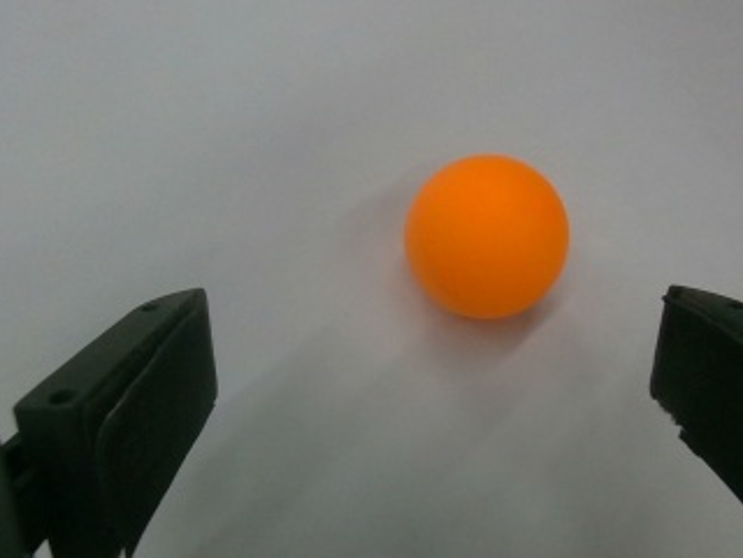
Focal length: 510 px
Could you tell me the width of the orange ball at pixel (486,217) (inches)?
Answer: 1.5 inches
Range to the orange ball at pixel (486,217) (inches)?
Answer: 4.3 inches
